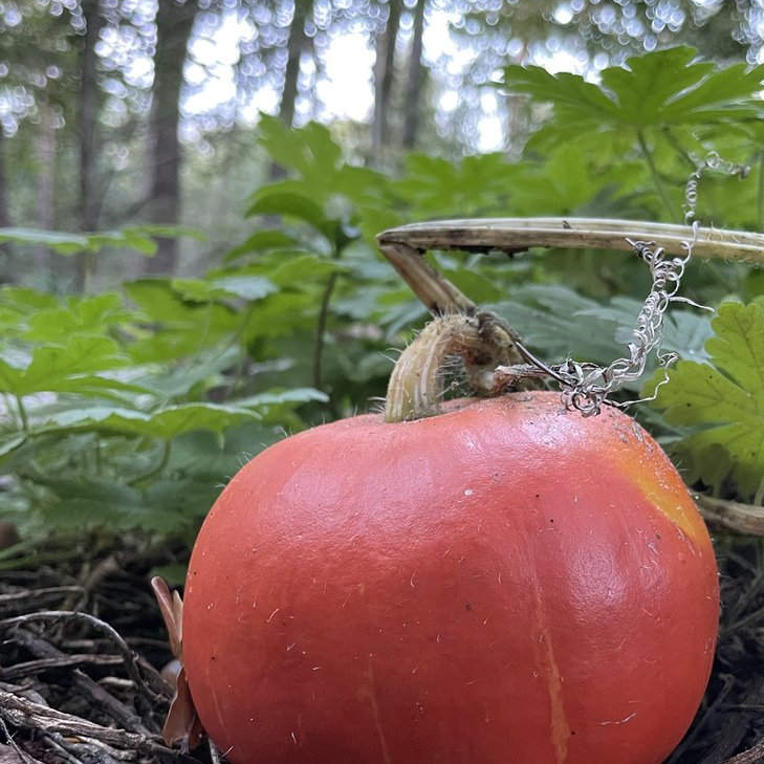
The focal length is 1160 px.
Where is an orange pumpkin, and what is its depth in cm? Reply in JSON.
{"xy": [452, 615], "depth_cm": 29.7}
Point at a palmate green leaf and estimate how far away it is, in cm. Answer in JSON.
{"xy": [176, 415], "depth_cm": 43.2}
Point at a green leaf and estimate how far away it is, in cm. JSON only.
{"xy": [642, 93], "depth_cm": 43.6}
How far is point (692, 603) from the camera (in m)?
0.322
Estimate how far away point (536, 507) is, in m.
0.306
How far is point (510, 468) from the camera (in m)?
0.311
